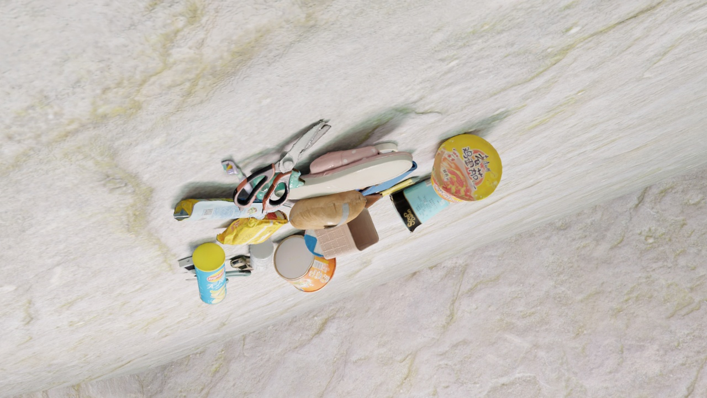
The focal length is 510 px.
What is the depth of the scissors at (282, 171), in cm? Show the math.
Opposite edges: (225, 170), (330, 126)
Real size across the view ≈ 18.6 cm
Size in the image = √((330 − 225)² + (170 − 126)²) = 114 px
Distance from the camera = focal length × real size / size in the image = 510 × 18.6 / 114 = 83.2 cm
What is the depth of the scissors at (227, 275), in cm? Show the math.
Opposite edges: (190, 271), (251, 272)
Real size across the view ≈ 16.5 cm
Size in the image = √((251 − 190)² + (272 − 271)²) = 61 px
Distance from the camera = focal length × real size / size in the image = 510 × 16.5 / 61 = 138.0 cm
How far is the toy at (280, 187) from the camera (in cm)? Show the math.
Opposite edges: (252, 184), (301, 173)
Real size across the view ≈ 8.5 cm
Size in the image = √((301 − 252)² + (184 − 173)²) = 50 px
Distance from the camera = focal length × real size / size in the image = 510 × 8.5 / 50 = 86.7 cm
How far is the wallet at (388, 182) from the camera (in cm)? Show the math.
Opposite edges: (363, 195), (417, 165)
Real size across the view ≈ 12.8 cm
Size in the image = √((417 − 363)² + (195 − 165)²) = 62 px
Distance from the camera = focal length × real size / size in the image = 510 × 12.8 / 62 = 105.3 cm
